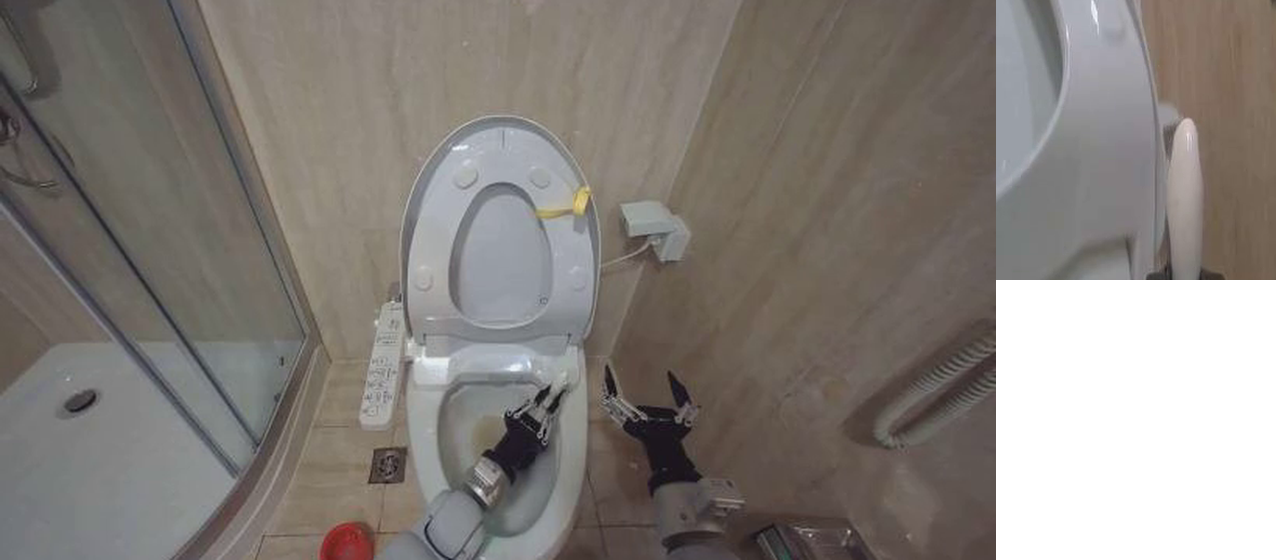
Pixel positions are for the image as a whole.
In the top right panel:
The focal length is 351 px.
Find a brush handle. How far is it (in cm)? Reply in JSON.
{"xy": [1183, 223], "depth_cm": 17.7}
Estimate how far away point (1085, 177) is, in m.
0.291
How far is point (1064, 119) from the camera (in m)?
0.280
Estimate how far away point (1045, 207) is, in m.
0.270
